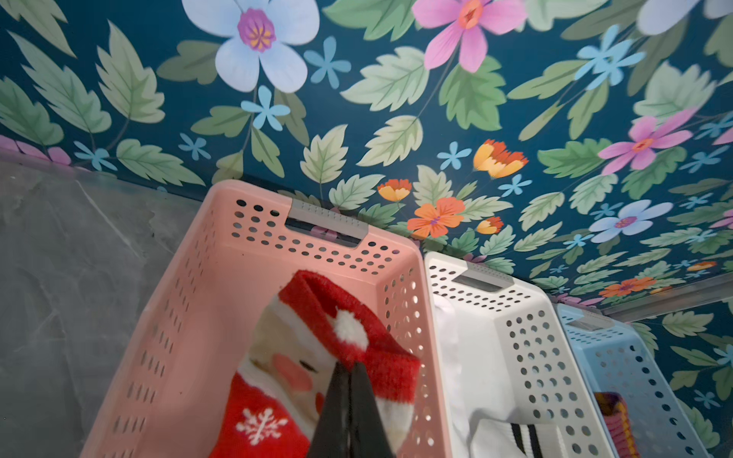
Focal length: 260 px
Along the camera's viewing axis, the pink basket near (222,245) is 26 cm out.
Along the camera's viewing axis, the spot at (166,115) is 22 cm out.
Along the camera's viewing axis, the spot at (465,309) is 37 cm out.
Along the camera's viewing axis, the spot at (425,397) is 21 cm out.
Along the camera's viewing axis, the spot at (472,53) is 19 cm out.
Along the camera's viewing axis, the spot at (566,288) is 52 cm out.
